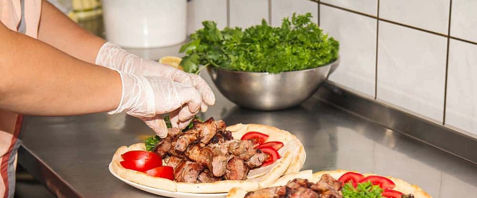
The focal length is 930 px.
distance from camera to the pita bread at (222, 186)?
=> 125.9 centimetres
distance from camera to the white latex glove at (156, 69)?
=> 145.7 centimetres
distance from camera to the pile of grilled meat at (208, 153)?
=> 133.2 centimetres
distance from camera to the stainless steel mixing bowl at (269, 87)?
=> 153.8 centimetres
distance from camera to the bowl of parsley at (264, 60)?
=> 153.1 centimetres
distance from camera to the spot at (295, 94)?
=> 156.7 centimetres
